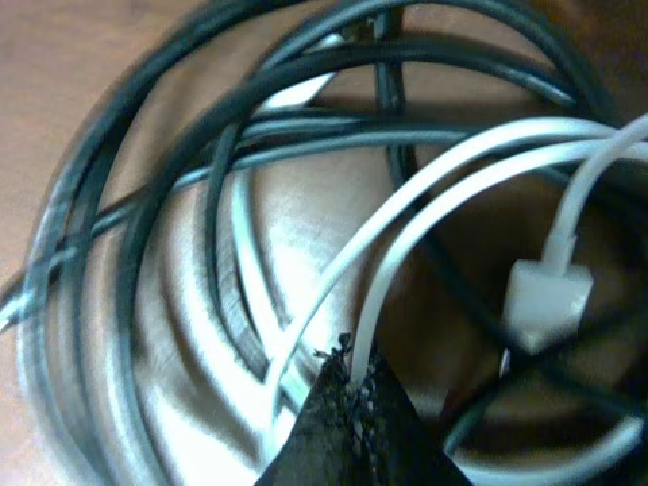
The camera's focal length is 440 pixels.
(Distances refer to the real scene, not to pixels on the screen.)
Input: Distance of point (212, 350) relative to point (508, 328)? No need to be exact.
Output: About 3 inches.
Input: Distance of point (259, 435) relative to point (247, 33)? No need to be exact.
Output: About 4 inches.
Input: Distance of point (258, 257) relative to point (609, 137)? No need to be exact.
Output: About 3 inches.
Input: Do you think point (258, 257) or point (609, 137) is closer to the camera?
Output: Point (609, 137).
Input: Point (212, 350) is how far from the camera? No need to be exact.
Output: About 4 inches.
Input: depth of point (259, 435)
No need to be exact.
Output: About 4 inches.
